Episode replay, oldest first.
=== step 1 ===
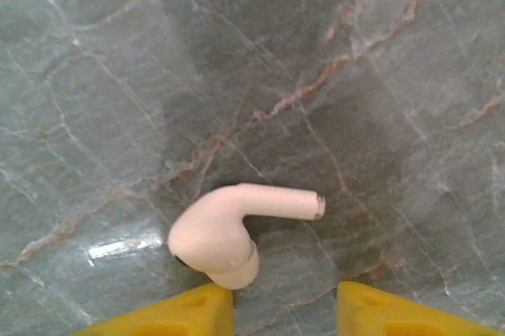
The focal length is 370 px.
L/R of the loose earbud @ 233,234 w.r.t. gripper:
Left.
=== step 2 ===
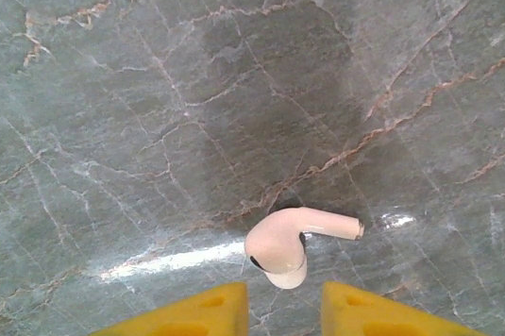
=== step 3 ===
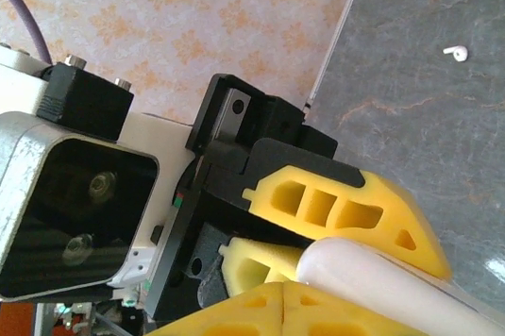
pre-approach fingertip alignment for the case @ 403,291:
Right: 2.7 cm, then up: 1.0 cm.
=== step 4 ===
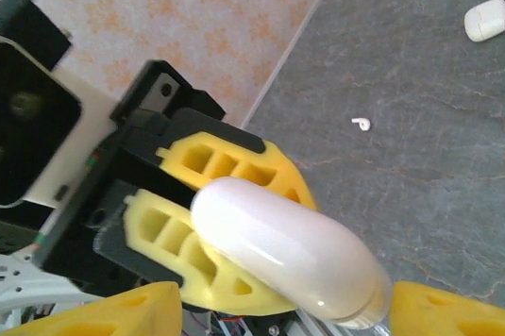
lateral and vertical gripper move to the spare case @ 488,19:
Right: 22.9 cm, then up: 3.5 cm.
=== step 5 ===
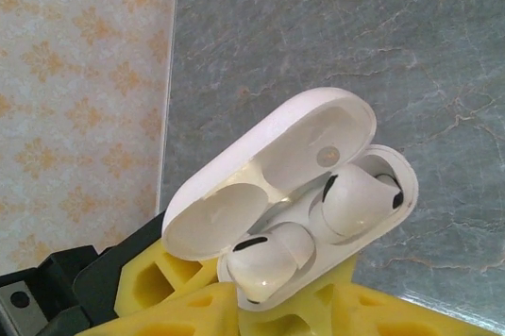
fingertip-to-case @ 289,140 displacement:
Right: 0.1 cm, then up: 4.0 cm, then forward: 0.8 cm.
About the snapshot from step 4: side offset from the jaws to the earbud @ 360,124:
Right: 10.4 cm.
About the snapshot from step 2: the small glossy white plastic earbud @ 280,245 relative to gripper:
Left: 0.1 cm, then up: 0.8 cm, then forward: 1.1 cm.
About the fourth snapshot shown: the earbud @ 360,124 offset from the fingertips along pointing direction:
41.2 cm.
